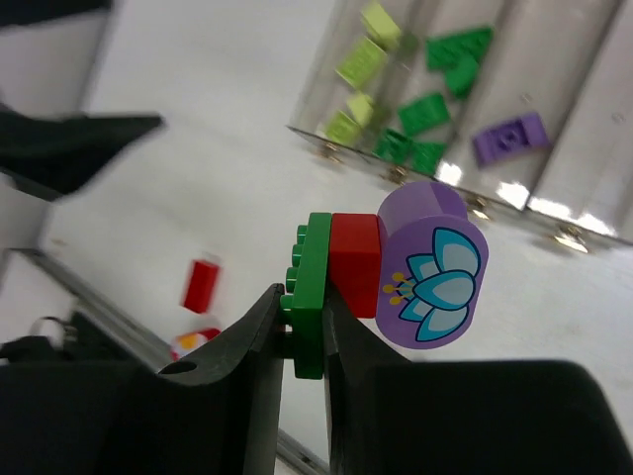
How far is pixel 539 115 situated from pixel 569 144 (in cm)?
3.9

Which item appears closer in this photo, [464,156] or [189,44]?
[464,156]

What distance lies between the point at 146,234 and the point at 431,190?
0.502m

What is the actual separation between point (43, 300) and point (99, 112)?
0.329m

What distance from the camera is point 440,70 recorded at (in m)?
0.401

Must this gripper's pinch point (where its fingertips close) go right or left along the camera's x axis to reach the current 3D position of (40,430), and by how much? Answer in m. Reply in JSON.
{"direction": "left", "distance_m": 0.017}

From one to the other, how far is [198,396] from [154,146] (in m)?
0.591

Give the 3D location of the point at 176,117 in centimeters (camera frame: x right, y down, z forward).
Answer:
(-20.2, -17.5, 55.3)

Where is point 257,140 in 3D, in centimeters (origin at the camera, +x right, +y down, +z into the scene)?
(-7.7, -12.7, 49.5)

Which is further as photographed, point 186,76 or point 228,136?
point 186,76

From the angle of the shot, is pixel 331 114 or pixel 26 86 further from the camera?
pixel 26 86

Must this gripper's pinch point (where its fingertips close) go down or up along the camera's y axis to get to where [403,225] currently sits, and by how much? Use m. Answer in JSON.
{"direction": "up", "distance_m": 0.025}

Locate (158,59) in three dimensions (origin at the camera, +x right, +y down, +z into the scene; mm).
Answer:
(-236, -267, 573)

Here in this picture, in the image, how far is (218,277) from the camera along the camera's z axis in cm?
51.0

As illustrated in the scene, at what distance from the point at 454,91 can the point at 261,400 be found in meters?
0.365

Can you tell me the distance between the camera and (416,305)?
15.7 cm

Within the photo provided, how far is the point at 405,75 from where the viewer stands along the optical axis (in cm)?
42.1

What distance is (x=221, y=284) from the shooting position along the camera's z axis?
0.509 meters

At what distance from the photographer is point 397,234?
0.144 metres

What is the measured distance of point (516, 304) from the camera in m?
0.369

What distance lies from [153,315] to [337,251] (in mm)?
489

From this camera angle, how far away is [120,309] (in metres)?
0.583

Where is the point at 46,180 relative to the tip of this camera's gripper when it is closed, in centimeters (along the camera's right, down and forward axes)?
(-15.2, -5.4, 7.5)

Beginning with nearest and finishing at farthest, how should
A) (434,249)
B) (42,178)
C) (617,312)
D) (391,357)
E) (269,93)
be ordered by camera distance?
1. (391,357)
2. (434,249)
3. (42,178)
4. (617,312)
5. (269,93)

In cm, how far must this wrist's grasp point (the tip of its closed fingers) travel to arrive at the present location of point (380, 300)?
3.1

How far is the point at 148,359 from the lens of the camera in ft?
1.778

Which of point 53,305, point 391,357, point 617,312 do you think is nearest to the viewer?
point 391,357
